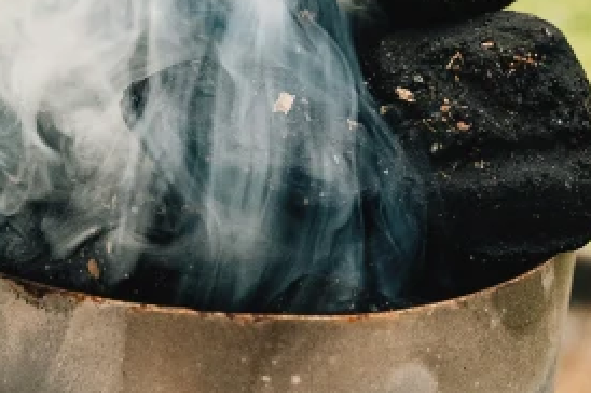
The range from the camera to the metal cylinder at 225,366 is 508 millimetres.
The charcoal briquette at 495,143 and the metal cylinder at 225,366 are 98 millimetres apart.
